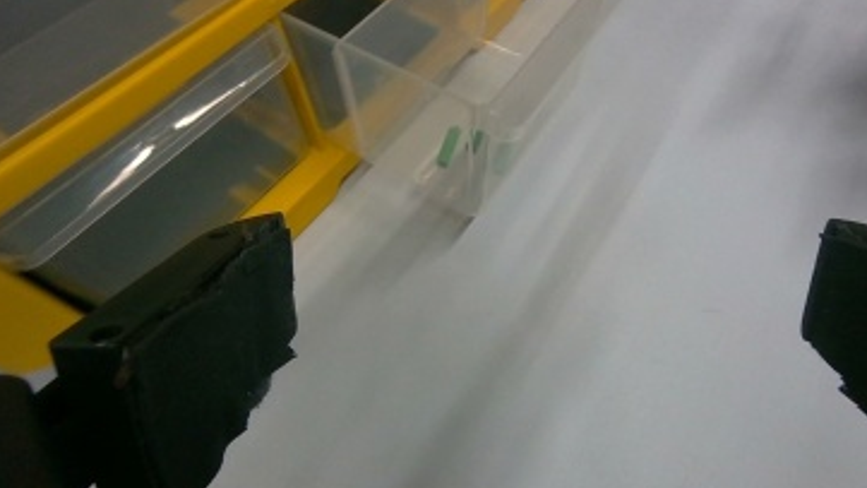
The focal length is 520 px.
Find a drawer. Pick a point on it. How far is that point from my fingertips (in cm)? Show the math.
Where the fingertips would meet: at (543, 251), depth: about 11.4 cm
Drawer: at (178, 174), depth: about 20.4 cm
Forward = object depth - fingertip depth = 20.4 - 11.4 = 9.0 cm
Right of the fingertips: about -13.6 cm
Down from the fingertips: about -2.4 cm
Straight-line distance = sqrt(forward^2 + right^2 + down^2) = sqrt(9.0^2 + (-13.6)^2 + (-2.4)^2) = 16.5 cm
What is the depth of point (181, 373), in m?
0.060
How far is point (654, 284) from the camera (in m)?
0.268
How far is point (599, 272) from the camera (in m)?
0.270
